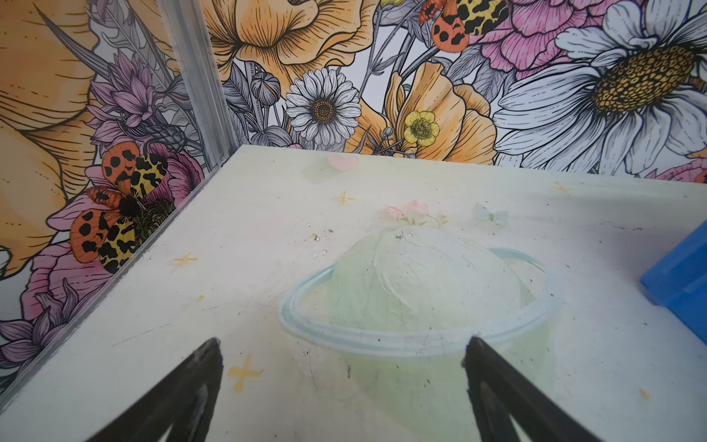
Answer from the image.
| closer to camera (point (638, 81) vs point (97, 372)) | point (97, 372) |
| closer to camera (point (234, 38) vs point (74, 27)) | point (74, 27) |
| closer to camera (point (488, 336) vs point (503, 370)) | point (503, 370) |
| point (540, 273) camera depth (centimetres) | 25.9 |
